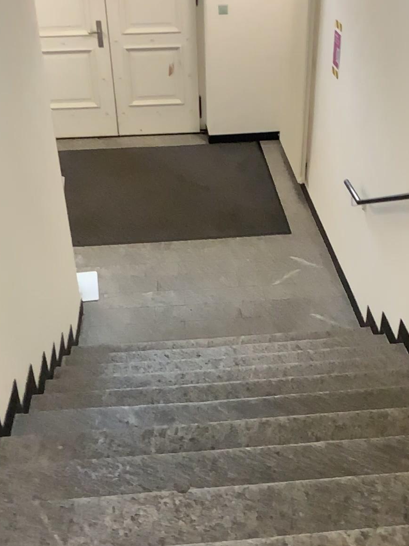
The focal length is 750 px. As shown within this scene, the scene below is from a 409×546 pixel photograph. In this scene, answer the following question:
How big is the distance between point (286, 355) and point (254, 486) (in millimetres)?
2026

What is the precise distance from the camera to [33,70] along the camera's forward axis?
3798 millimetres

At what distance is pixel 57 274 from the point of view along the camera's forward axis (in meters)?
3.97

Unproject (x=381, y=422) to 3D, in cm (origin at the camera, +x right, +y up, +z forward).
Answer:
(64, -54, 266)

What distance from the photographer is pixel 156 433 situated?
2.70 metres

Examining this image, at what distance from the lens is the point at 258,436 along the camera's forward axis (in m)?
2.60

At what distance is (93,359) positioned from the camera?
13.9 ft

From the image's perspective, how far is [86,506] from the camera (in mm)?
2016

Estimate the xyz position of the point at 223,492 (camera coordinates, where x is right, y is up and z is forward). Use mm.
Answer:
(53, -618, 2070)

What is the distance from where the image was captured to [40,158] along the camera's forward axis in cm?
384

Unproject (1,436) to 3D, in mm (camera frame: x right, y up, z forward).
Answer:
(-720, -581, 2651)

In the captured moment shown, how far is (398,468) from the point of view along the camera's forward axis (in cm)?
216

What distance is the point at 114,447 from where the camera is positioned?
2535 mm
